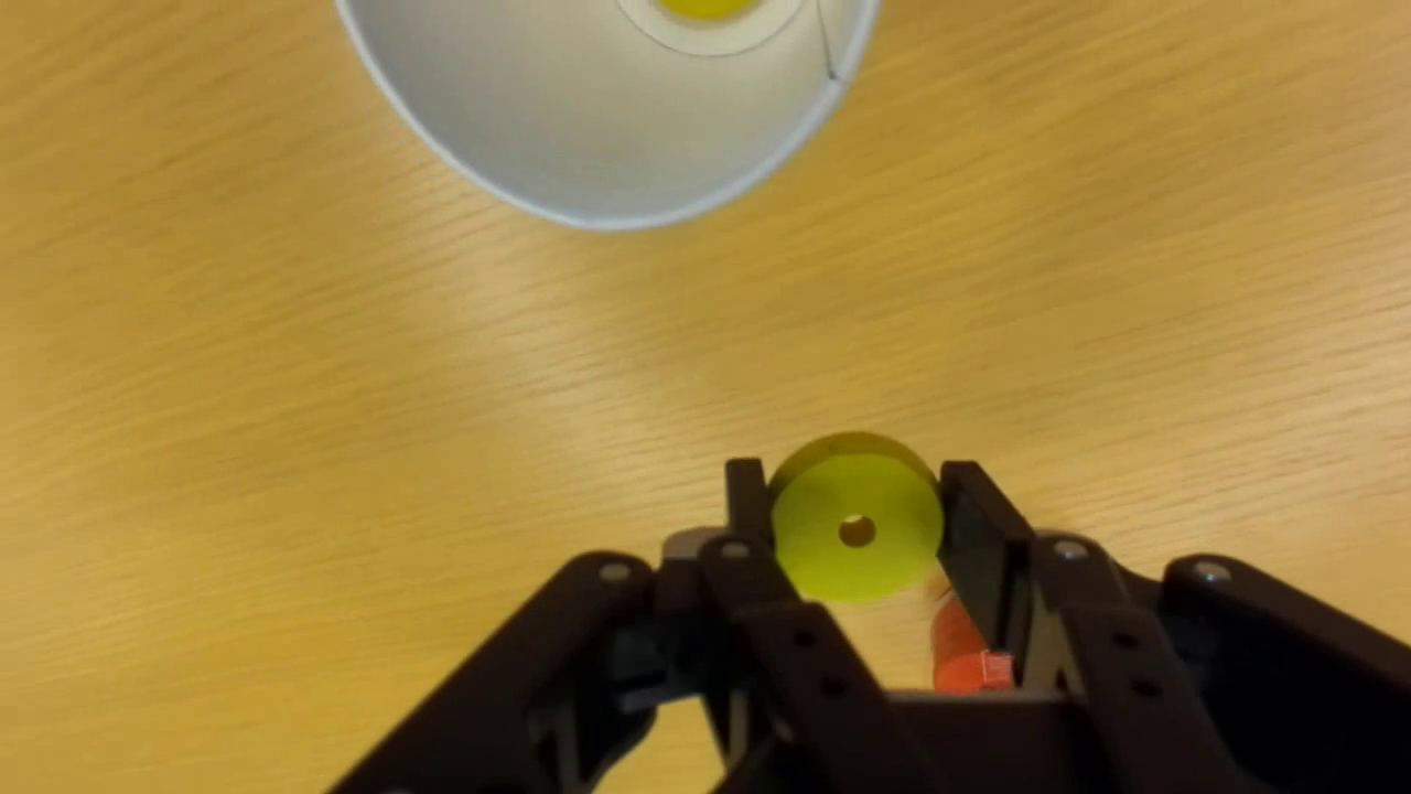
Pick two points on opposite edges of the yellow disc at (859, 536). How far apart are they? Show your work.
Real size ≈ 3.4 cm
Edge pixels: (846, 433), (868, 598)
Size in the image = √((868 − 846)² + (598 − 433)²) = 166 px
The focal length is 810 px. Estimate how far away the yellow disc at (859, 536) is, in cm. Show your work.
Depth = focal length × real size / size in the image = 810 × 3.4 / 166 = 16.6 cm
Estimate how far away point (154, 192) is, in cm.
28.1
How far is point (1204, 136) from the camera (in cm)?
21.4
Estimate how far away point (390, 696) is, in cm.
40.1
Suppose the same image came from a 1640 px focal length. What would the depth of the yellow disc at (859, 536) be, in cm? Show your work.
Depth = focal length × real size / size in the image = 1640 × 3.4 / 166 = 33.6 cm
